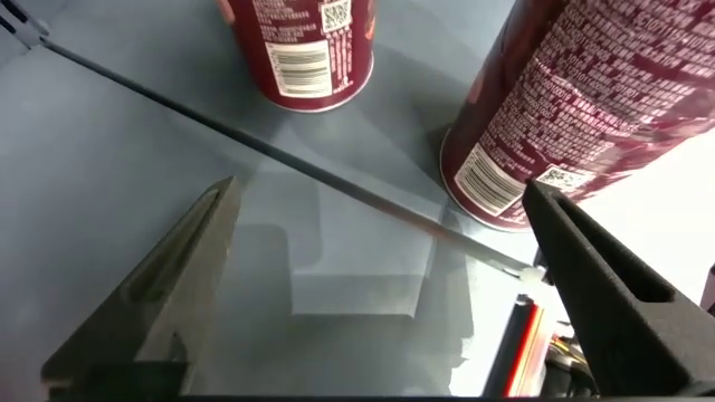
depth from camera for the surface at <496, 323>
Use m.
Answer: 0.157 m
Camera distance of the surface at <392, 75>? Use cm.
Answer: 19.8 cm
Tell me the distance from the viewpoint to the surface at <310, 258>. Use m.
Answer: 0.165 m
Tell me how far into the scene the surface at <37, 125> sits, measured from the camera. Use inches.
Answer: 7.4 in
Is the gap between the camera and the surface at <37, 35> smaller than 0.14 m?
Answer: No
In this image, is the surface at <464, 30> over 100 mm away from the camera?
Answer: Yes
